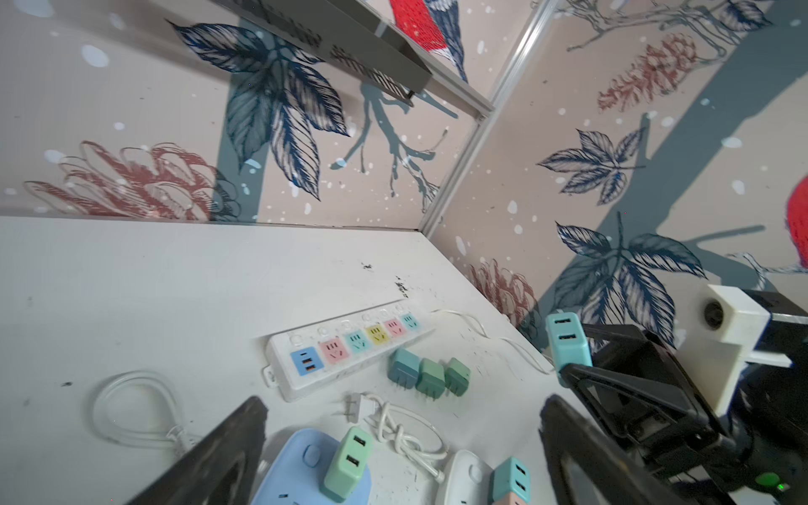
In the camera view, which horizontal direction from the gripper is the power strip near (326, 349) in?
Answer: left
gripper needs to avoid the teal plug near (430, 384) — move left or right?
Answer: left
To bring the green plug near (346, 469) into line with the stationary gripper, toward which side of the picture should it be moved?
Answer: right
Going from the blue socket block near (405, 363) to the teal plug near (430, 384), what are the camera-frame left/right, up/down and forward/back distances? (in cm)
Answer: right 4 centimetres / down 3 centimetres / back 0 centimetres
As seen in this image, should the gripper go up or down to move away from the green plug near (346, 469)?
Answer: up
In the image, does the green plug near (346, 469) appear up or down from the power strip?
Answer: down
Is 40 centimetres forward too short, in the sense that the gripper's fingertips would stop short of the power strip?
Answer: no
